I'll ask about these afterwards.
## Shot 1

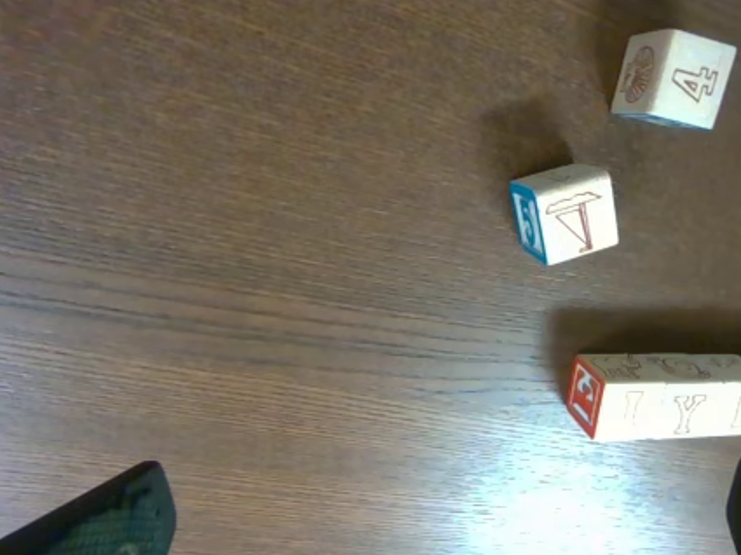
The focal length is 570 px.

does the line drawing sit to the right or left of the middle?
Right
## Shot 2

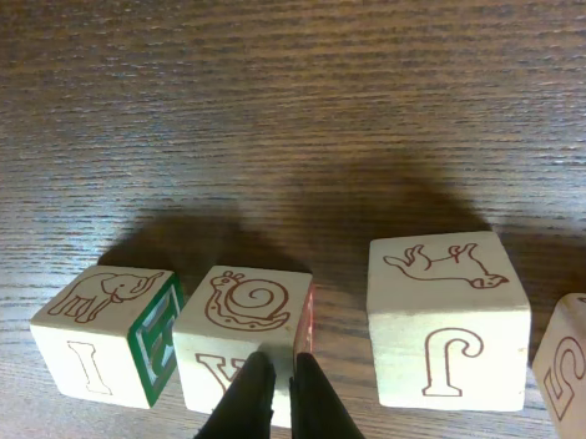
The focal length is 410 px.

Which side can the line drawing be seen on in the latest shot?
Right
